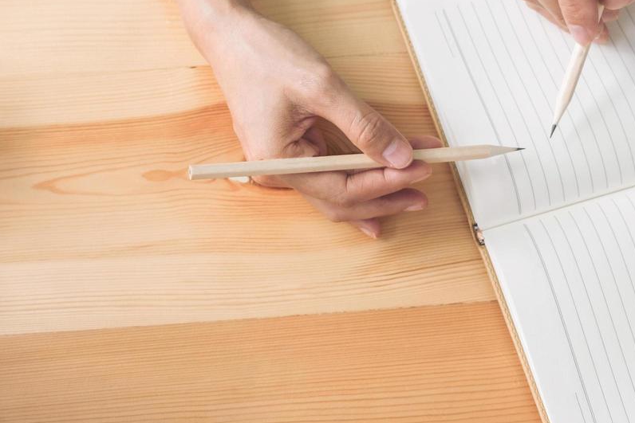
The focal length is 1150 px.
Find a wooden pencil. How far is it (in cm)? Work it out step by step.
Location: (340, 161)
Edges: (187, 173), (520, 150)
Size in pixels = sqrt((520 - 187)^2 + (173 - 150)^2) = 334 px
Physical size ≈ 16.4 cm
Distance from the camera = focal length * physical size / size in pixels = 1150 * 16.4 / 334 = 56.5 cm
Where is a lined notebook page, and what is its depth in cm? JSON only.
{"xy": [633, 83], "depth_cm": 62.5}
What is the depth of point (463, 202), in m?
0.614
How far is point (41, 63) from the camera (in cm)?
63.9
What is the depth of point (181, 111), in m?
0.634
